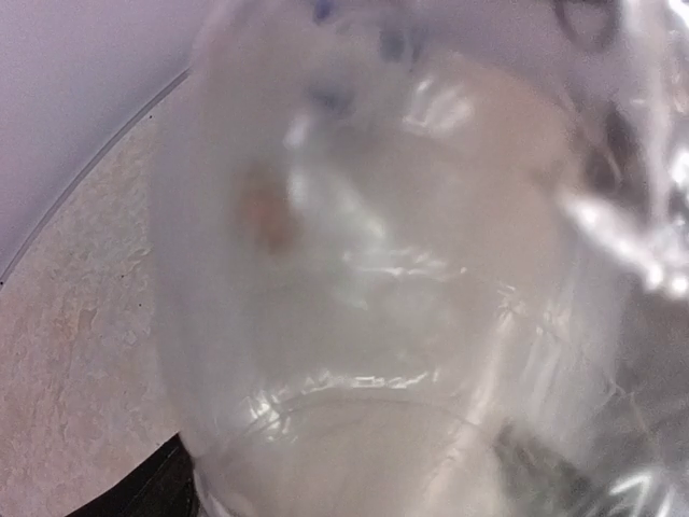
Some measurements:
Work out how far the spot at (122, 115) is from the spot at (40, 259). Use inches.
11.6
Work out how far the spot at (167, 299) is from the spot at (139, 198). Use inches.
6.9
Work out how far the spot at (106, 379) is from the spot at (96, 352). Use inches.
1.5
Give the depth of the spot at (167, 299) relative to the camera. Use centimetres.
43.3
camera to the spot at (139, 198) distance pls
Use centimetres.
49.9
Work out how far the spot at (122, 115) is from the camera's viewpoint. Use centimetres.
57.4
